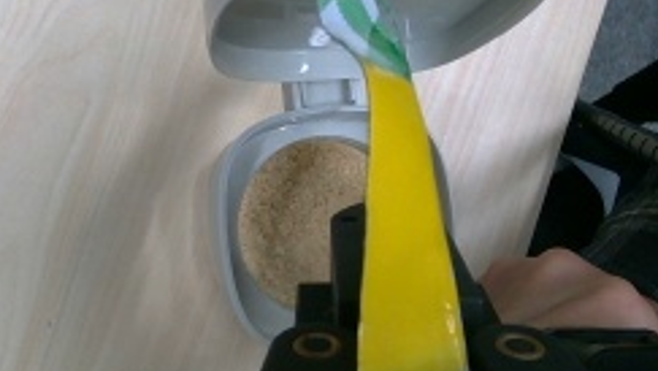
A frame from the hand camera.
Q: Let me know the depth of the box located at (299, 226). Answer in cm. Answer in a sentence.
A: The camera is separated from the box located at (299, 226) by 19.9 cm.
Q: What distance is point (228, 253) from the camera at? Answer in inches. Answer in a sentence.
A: Point (228, 253) appears at a camera distance of 6.9 in.
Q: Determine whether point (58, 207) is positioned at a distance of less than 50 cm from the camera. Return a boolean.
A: True
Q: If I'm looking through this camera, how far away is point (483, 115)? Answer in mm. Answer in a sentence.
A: Measured from the camera, point (483, 115) is 309 mm away.
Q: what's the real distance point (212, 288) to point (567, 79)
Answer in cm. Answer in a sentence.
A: The real-world distance between point (212, 288) and point (567, 79) is approximately 21.9 cm.
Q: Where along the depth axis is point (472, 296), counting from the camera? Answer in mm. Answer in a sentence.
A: The estimated depth of point (472, 296) from the camera is 86 mm.
